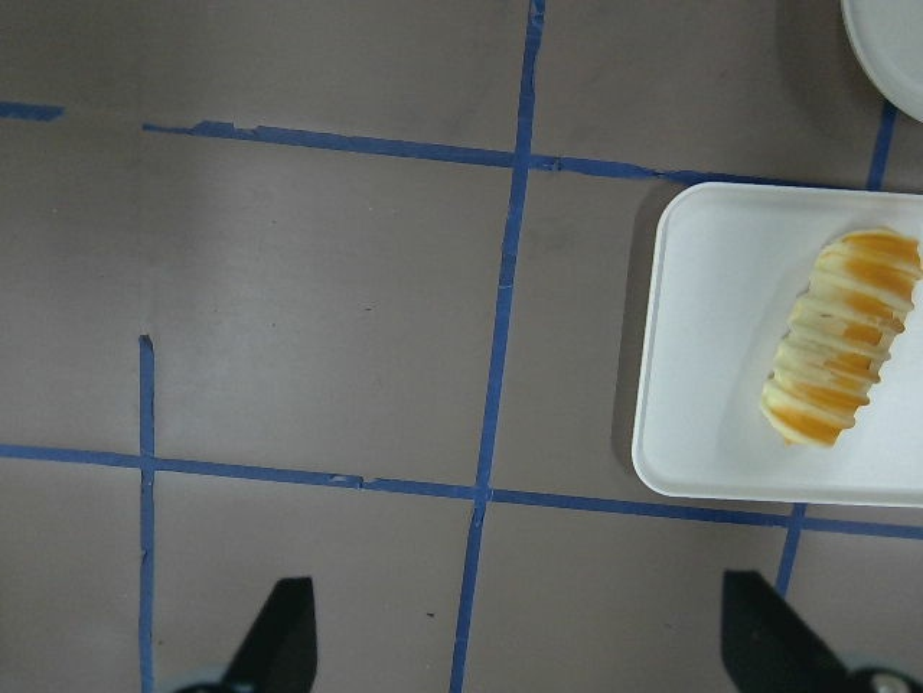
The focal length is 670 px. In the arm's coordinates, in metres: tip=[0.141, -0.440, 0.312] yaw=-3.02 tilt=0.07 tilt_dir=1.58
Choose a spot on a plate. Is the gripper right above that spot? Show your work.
Plate: at (739, 246)
Where the gripper would land: (486, 358)
Error right in the image: about 0.172 m
Error up in the image: about 0.075 m
Image right, in the arm's axes = (cos(yaw), sin(yaw)) = (cos(-3.02), sin(-3.02)) = (-0.993, -0.121)
Image up, in the arm's axes = (-sin(yaw), cos(yaw)) = (0.121, -0.993)
Move = error right * image right + error up * image up = 0.172 * (-0.993, -0.121) + 0.075 * (0.121, -0.993) = (-0.162, -0.095) m
Target = tip + move = (0.141, -0.440) + (-0.162, -0.095) = (-0.021, -0.535) m
Length of the move = sqrt((-0.162)^2 + (-0.095)^2) = 0.188 m
Lined up (within 0.02 m)? 0.188 >= 0.02, so no
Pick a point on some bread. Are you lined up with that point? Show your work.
Bread: at (847, 318)
Where the gripper would land: (486, 358)
Error right in the image: about 0.229 m
Error up in the image: about 0.028 m
Image right, in the arm's axes = (cos(yaw), sin(yaw)) = (cos(-3.02), sin(-3.02)) = (-0.993, -0.121)
Image up, in the arm's axes = (-sin(yaw), cos(yaw)) = (0.121, -0.993)
Move = error right * image right + error up * image up = 0.229 * (-0.993, -0.121) + 0.028 * (0.121, -0.993) = (-0.224, -0.056) m
Target = tip + move = (0.141, -0.440) + (-0.224, -0.056) = (-0.083, -0.496) m
Length of the move = sqrt((-0.224)^2 + (-0.056)^2) = 0.231 m
Lined up (within 0.02 m)? 0.231 >= 0.02, so no
